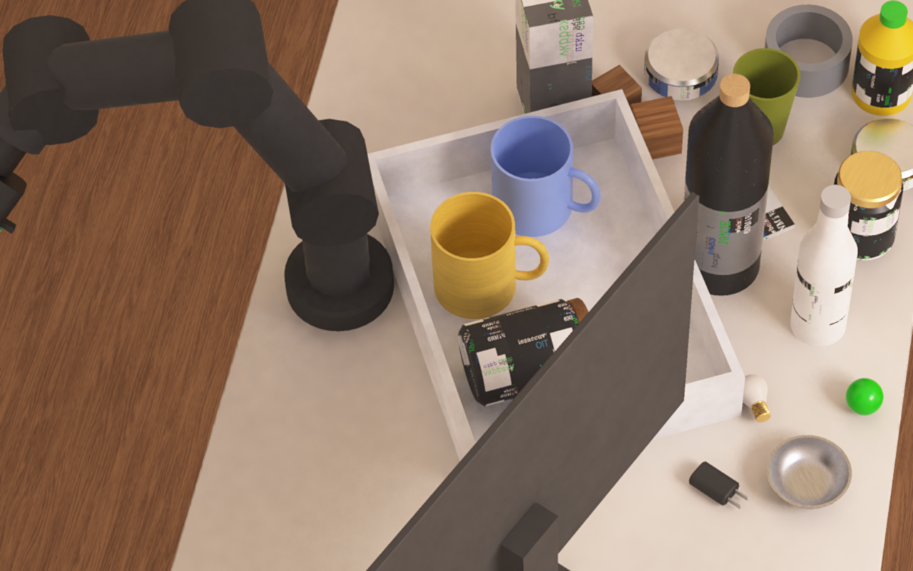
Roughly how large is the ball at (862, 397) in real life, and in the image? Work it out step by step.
Real span ~ 3.9 cm
Edge pixels: (851, 409), (877, 383)
Apparent span = sqrt((877 - 851)**2 + (409 - 383)**2) = 37 px
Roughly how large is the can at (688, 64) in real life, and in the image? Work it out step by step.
Real span ~ 8.4 cm
Edge pixels: (644, 64), (717, 64)
Apparent span = 717 - 644 = 73 px
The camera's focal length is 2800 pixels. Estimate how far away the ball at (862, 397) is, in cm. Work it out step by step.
Depth = focal length * real span / apparent span = 2800 * 3.9 / 37 = 295.1 cm
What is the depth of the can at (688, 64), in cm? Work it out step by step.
Depth = focal length * real span / apparent span = 2800 * 8.4 / 73 = 322.2 cm
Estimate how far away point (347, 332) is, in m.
3.04
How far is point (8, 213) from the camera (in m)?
2.90
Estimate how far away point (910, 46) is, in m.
3.11
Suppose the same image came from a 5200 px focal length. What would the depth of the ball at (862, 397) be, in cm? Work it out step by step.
Depth = focal length * real span / apparent span = 5200 * 3.9 / 37 = 548.1 cm
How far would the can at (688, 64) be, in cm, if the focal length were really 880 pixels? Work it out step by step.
Depth = focal length * real span / apparent span = 880 * 8.4 / 73 = 101.3 cm
